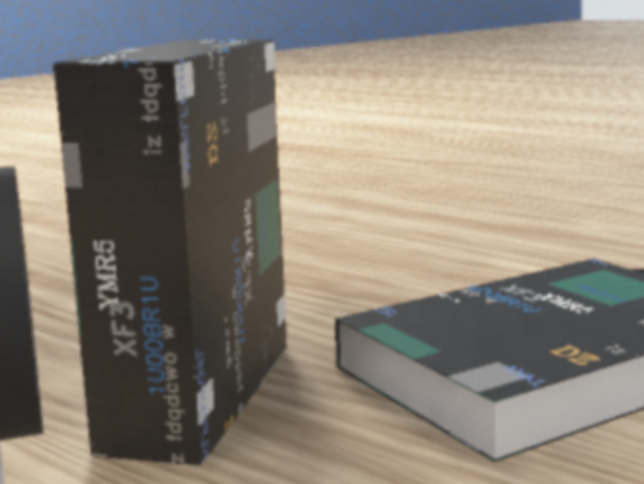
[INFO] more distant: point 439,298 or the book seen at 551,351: Point 439,298.
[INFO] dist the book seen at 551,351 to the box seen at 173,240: 21.8 cm.
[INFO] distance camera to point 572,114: 166.9 cm.
